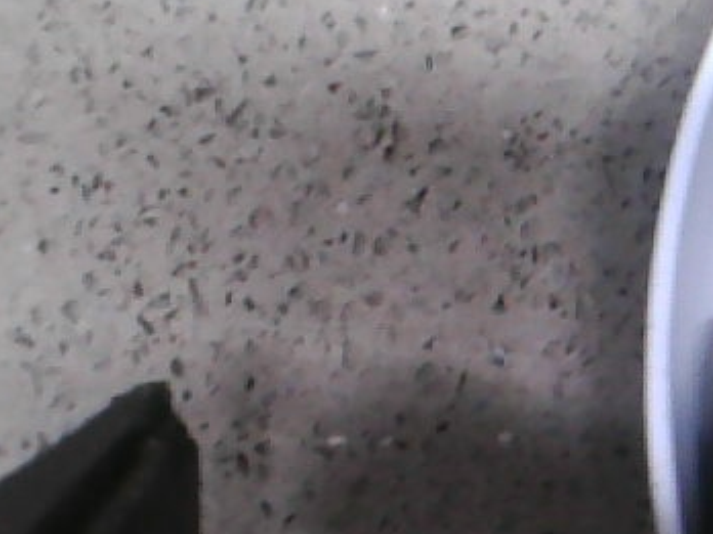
Q: Compute the depth of the spot at 236,131 in camera coordinates. Give it in inches. Leave out the unit.
A: 6.0
Q: Tell me the distance from the camera to the spot at 179,27. Give it in inches. Leave out the unit.
A: 6.2
Q: Determine whether the spot at 3,201 is located at a distance greater than 5 in from the camera.
A: Yep
